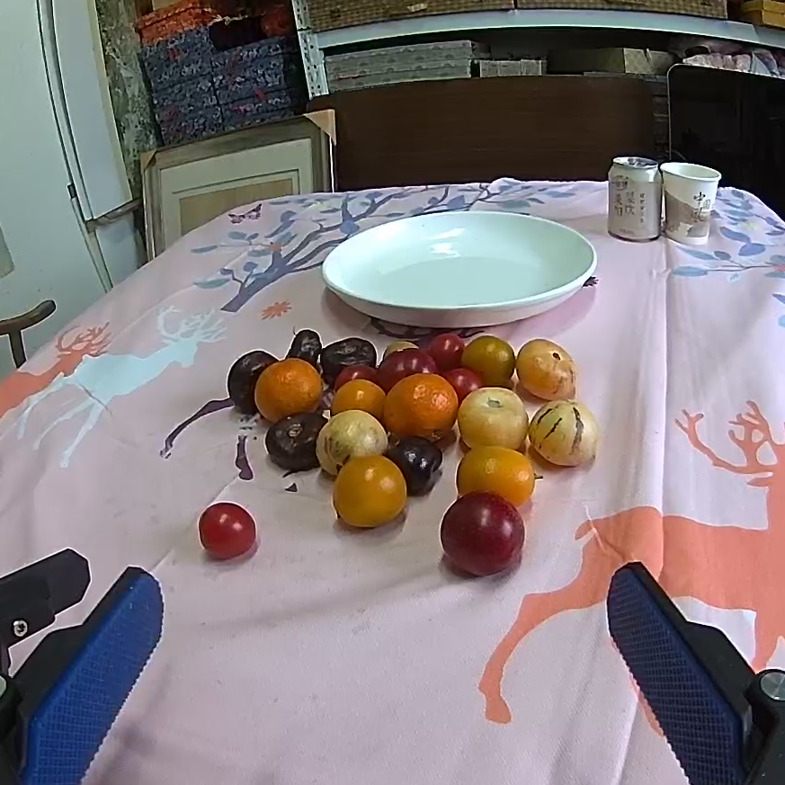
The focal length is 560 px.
Estimate the orange at (287, 388)'s real width, not how big it looks in the image. Answer in inches. Tell me briefly.
1.8 inches

Tell me the distance between the camera and the orange at (287, 388). Answer in inches. Tell me briefly.
Maybe 14.1 inches.

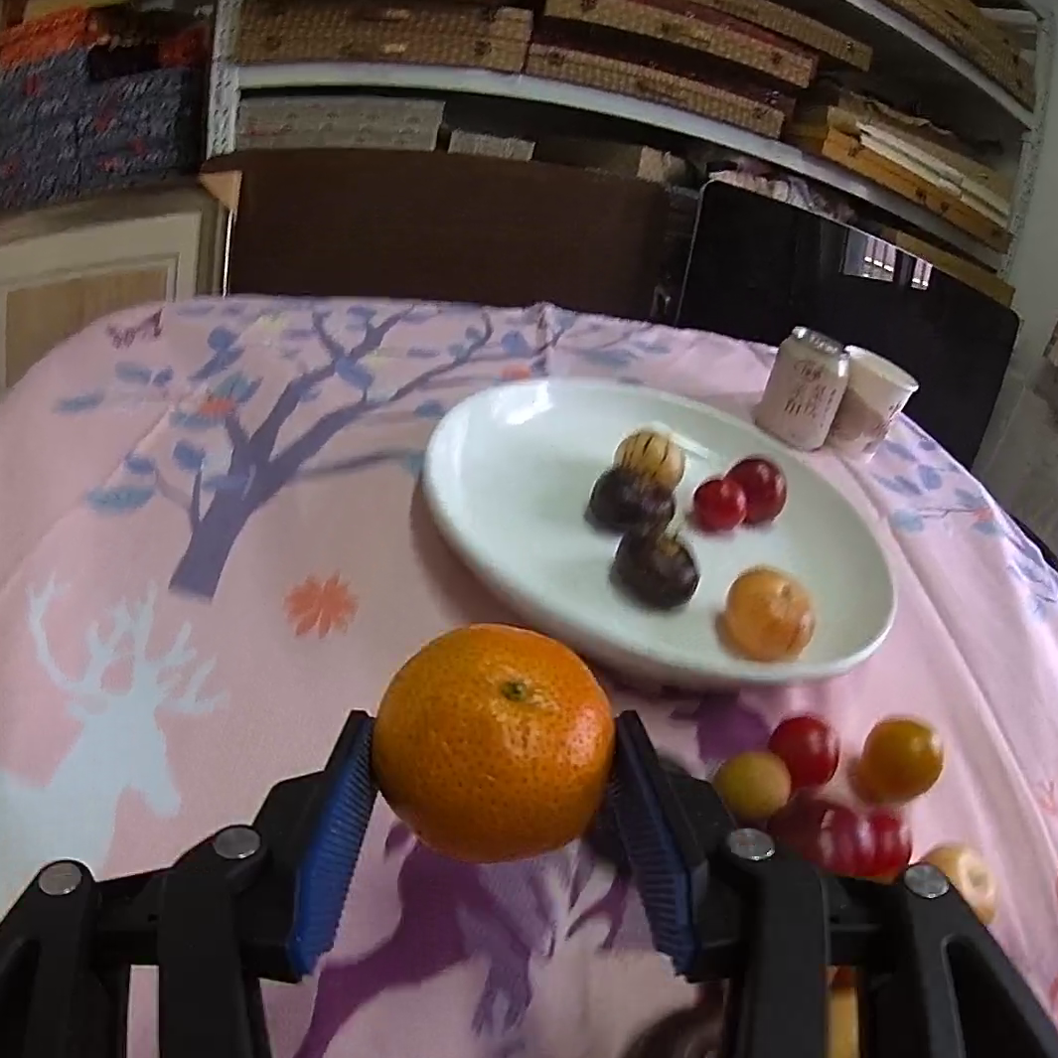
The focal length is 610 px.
Estimate the orange fruit at (492, 727)'s real width, not how big it looks in the image. Answer in inches. Tell me briefly.
1.7 inches

Tell me the distance between the camera and the orange fruit at (492, 727). Answer in inches. Tell me briefly.
Maybe 3.9 inches.

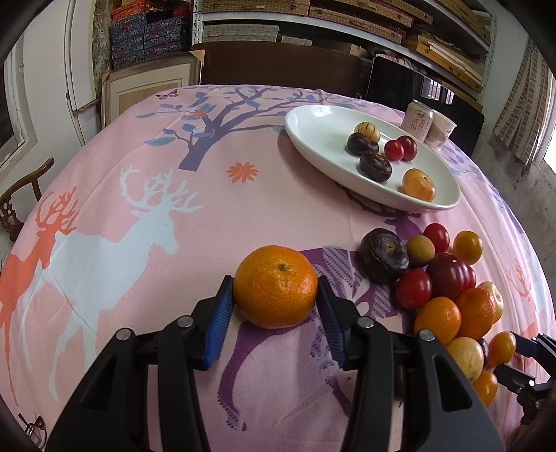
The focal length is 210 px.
Tell me the distance between the camera and the dark purple fruit at (383, 258). Answer in inches. Tell me briefly.
Maybe 5.3 inches.

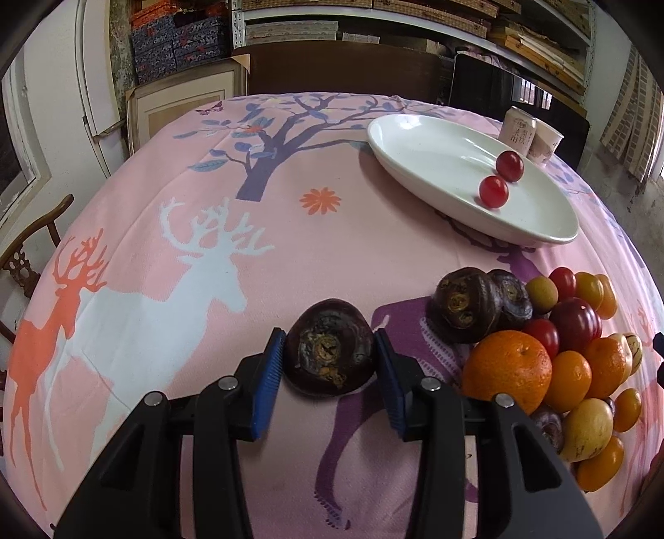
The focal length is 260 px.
Tell me the distance between the camera and the dark brown fruit at (328, 358). Answer in inches. Tell me briefly.
Maybe 4.0 inches.

